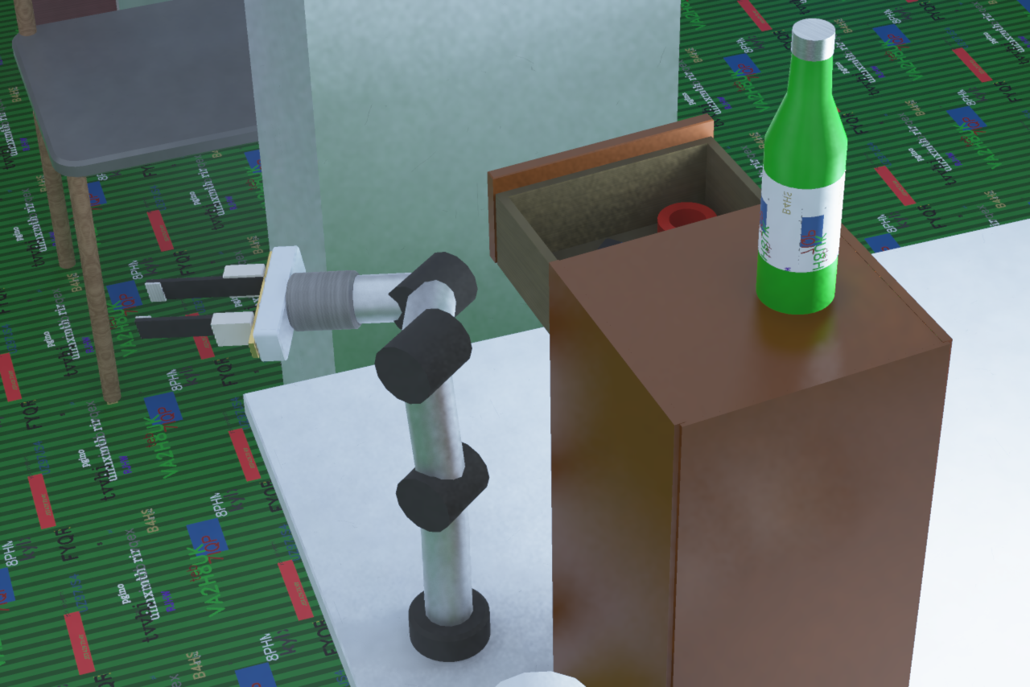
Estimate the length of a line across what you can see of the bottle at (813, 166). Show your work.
Real size ≈ 5.9 cm
Endpoints: (762, 163), (844, 169)
Apparent size = √((844 − 762)² + (169 − 163)²) = 82 px
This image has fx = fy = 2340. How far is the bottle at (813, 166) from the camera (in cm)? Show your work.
Distance = focal length × real size ÷ apparent size = 2340 × 5.9 ÷ 82 = 168.4 cm
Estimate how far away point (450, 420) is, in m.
2.038
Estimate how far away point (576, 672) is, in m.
2.046
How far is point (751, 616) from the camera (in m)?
1.826
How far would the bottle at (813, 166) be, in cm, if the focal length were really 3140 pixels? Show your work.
Distance = focal length × real size ÷ apparent size = 3140 × 5.9 ÷ 82 = 225.9 cm
